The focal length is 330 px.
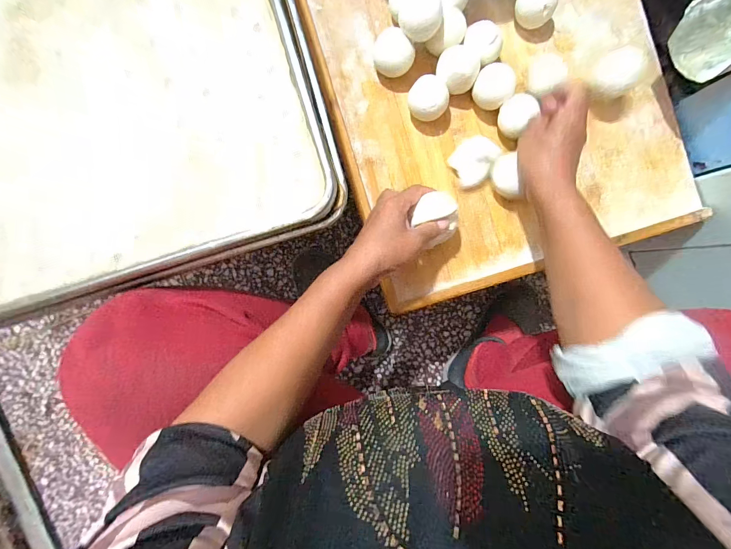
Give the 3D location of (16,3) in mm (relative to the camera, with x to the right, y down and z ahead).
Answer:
(-354, -275, 338)

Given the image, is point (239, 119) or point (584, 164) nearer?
point (239, 119)

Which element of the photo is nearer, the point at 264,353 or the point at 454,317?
the point at 264,353

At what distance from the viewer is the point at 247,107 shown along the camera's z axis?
1.117 feet

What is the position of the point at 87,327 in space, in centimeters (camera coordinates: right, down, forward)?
(-24.3, 4.6, 29.1)

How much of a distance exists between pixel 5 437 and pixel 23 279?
564 mm

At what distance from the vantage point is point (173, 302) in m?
0.327

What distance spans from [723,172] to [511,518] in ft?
1.676

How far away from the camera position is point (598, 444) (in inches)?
7.82

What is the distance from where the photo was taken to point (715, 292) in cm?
51.2

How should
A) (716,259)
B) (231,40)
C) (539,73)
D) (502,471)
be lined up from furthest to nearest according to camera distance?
1. (716,259)
2. (539,73)
3. (231,40)
4. (502,471)

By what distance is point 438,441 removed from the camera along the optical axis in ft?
0.724

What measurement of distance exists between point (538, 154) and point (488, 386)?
1.193 feet

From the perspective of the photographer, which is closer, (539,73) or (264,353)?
(264,353)

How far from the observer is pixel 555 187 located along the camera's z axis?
335 mm

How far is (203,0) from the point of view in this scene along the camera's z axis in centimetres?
33.7

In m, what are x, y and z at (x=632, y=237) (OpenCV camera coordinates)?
(0.343, -0.048, 0.428)

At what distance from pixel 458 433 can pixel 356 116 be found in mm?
375

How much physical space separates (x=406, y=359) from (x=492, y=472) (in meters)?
0.480

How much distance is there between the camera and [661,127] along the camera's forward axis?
0.434 metres

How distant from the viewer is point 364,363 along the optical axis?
2.238ft

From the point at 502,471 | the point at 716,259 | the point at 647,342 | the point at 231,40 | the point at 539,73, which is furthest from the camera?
the point at 716,259

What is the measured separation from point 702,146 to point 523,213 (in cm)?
23.8
